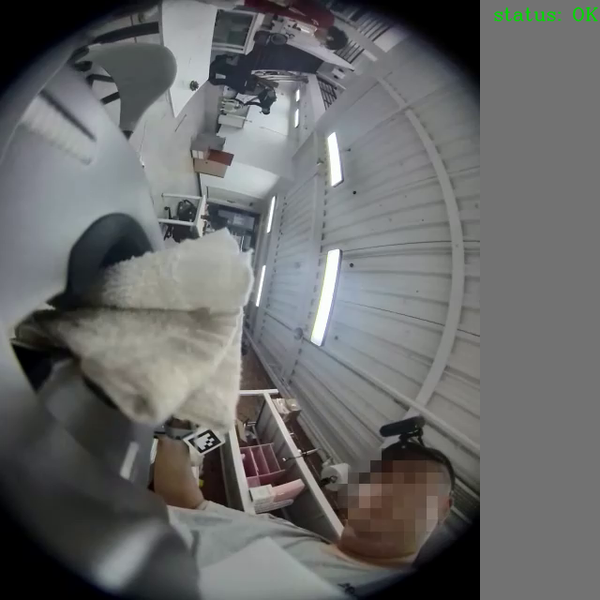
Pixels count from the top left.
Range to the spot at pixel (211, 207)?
approximately 2.38 metres
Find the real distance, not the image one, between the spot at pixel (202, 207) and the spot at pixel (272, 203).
approximately 2.52 metres
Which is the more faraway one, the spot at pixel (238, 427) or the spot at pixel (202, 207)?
the spot at pixel (202, 207)
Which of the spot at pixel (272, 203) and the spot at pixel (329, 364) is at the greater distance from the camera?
the spot at pixel (272, 203)
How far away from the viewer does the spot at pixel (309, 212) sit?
approximately 2.57 metres
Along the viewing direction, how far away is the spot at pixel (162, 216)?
approximately 2.18 metres
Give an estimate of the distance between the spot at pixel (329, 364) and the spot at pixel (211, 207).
approximately 3.34 metres
